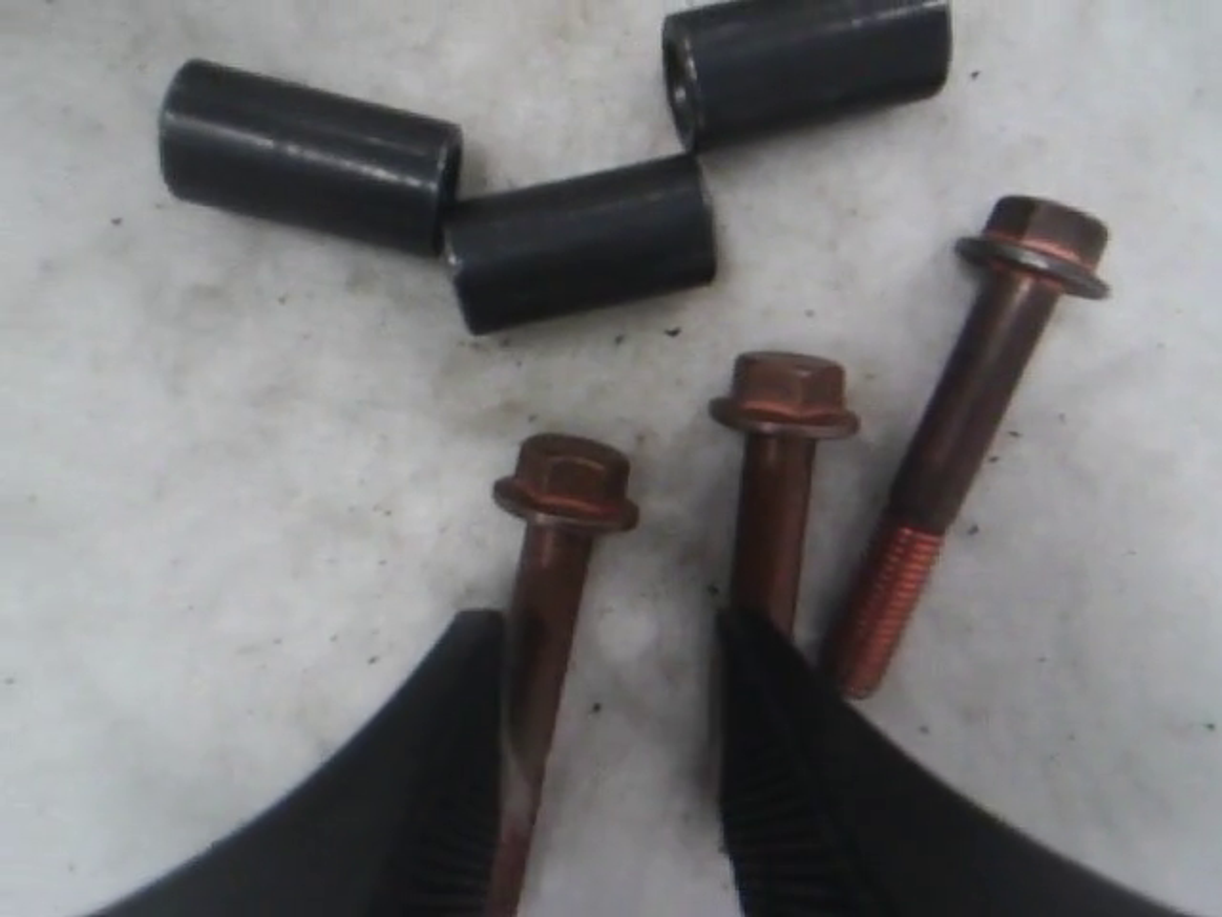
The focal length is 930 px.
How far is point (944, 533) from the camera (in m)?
0.133
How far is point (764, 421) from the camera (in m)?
0.121
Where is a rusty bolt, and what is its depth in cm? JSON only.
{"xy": [787, 396], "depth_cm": 12.2}
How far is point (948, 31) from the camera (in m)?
0.118
